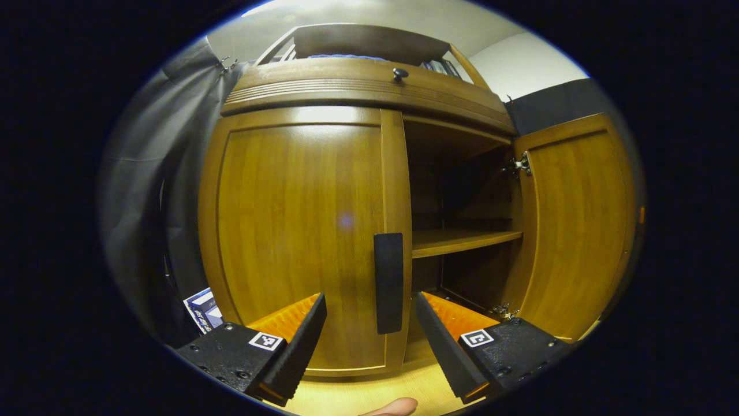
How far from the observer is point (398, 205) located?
20.9 cm

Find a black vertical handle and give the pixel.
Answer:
[388,283]

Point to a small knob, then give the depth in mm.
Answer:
(400, 73), 201 mm

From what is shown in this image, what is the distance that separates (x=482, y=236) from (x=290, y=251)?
0.297 meters

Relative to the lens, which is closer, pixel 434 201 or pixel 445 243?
pixel 445 243

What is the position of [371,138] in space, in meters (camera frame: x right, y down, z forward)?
(0.004, -0.098, 0.204)

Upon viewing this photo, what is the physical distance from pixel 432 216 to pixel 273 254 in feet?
1.606

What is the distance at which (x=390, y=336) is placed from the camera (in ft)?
0.687

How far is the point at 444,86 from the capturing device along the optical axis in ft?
0.748

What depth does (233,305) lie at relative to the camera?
0.537 ft

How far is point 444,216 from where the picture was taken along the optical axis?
0.549m

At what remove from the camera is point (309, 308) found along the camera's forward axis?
119 mm

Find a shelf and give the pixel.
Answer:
[462, 240]

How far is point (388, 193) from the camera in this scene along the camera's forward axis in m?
0.207

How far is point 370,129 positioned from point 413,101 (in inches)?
3.54

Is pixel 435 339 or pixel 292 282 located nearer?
pixel 435 339

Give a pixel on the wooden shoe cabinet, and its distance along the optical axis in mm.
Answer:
[369,86], 202 mm

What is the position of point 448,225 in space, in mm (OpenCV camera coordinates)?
(248, 51, 527)

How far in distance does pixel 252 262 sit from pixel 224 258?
0.041 meters

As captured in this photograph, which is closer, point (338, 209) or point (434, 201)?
point (338, 209)

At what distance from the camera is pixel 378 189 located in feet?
0.676
